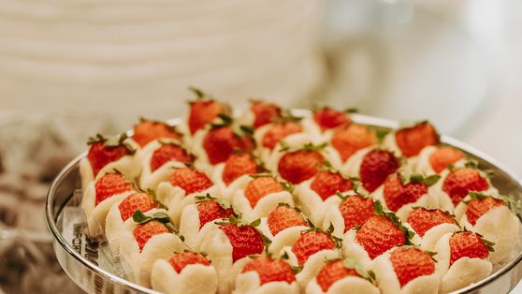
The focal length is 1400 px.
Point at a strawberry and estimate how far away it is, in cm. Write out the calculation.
Location: (270, 270)
Edge pixels: (246, 264), (295, 275)
Apparent span = √((295 - 246)² + (275 - 264)²) = 50 px
Real span ≈ 2.9 cm
Depth = focal length · real span / apparent span = 1400 · 2.9 / 50 = 81.2 cm
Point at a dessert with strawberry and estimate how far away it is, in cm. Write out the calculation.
Location: (462, 259)
Edge pixels: (440, 291), (480, 235)
Apparent span = √((480 - 440)² + (291 - 235)²) = 69 px
Real span ≈ 4.2 cm
Depth = focal length · real span / apparent span = 1400 · 4.2 / 69 = 85.2 cm
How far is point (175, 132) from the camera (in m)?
0.996
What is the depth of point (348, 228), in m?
0.885
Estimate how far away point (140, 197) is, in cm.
89.5
